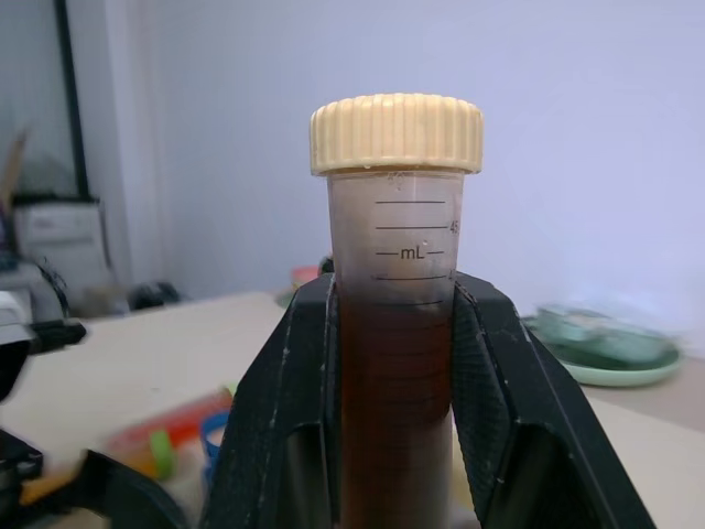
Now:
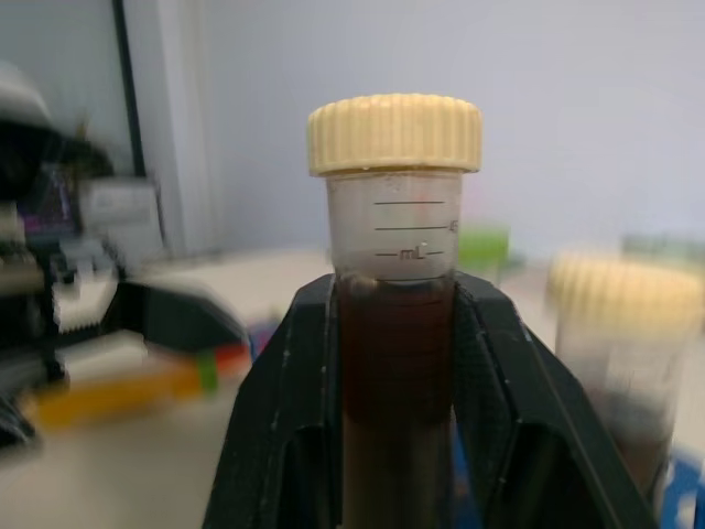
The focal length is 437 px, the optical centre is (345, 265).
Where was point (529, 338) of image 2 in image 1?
on the gripper
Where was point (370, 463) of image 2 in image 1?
moved
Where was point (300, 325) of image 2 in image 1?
on the gripper
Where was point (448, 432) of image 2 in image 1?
on the gripper
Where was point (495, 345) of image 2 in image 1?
on the gripper
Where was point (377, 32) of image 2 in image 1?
[328, 89]
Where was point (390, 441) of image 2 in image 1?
moved
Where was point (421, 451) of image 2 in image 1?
on the gripper
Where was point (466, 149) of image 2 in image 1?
on the gripper
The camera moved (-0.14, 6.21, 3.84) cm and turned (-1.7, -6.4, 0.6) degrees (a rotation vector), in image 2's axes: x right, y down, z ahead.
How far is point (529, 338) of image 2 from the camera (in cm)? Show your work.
Same point in image 1: it moves with the camera, so can't triangulate
Estimated depth ≈ 6.9 cm
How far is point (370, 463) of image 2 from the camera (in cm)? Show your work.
Same point in image 1: it moved, so can't triangulate
Estimated depth ≈ 8.2 cm
